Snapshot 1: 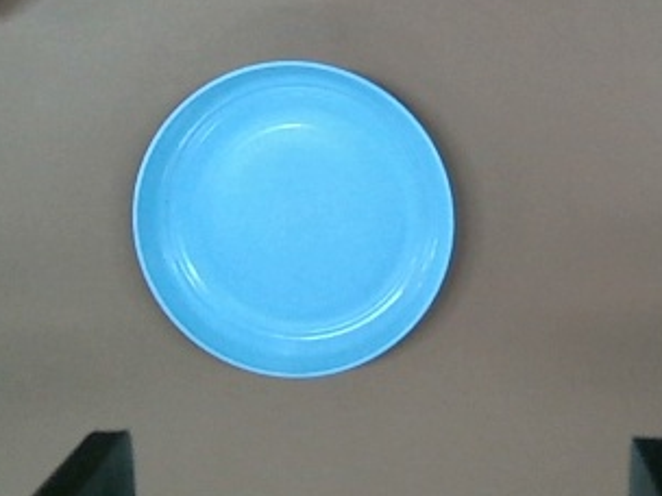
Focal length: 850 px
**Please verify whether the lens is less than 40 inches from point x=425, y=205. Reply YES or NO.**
YES

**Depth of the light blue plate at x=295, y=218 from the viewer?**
about 21.8 inches

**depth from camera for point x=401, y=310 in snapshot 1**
about 21.4 inches

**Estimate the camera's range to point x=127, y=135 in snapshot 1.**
about 22.1 inches

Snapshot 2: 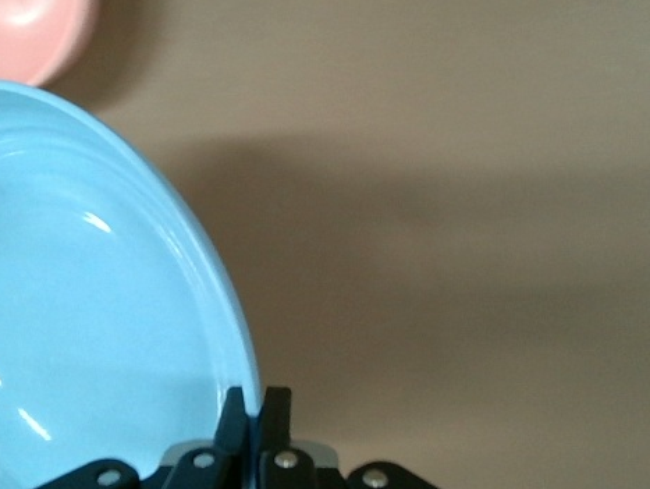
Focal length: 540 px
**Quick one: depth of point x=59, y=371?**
about 7.2 inches

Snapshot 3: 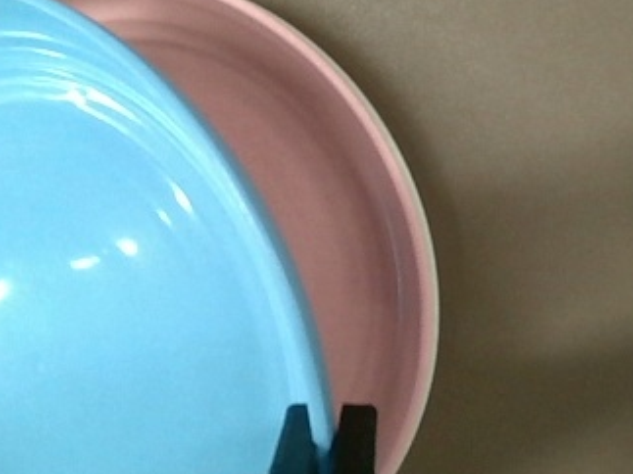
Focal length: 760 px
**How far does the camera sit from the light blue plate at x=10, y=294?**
about 7.2 inches

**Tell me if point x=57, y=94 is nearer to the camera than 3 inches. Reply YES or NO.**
NO

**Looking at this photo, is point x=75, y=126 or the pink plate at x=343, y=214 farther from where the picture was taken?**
the pink plate at x=343, y=214

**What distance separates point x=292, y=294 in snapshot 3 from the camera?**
about 5.8 inches

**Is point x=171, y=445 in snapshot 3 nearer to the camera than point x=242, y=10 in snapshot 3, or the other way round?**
point x=171, y=445 in snapshot 3

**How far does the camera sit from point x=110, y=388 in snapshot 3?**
about 7.1 inches

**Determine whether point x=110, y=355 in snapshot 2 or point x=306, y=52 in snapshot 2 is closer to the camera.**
point x=110, y=355 in snapshot 2

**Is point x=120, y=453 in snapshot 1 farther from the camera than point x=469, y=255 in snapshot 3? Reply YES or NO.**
NO

